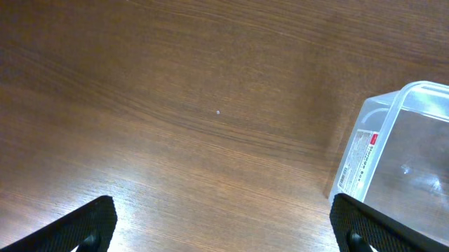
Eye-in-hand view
The left-right offset of the container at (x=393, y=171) with respect to the end effector is 23.9 cm to the right.
The approach-axis offset between the TCP and the container is 18.8 cm.
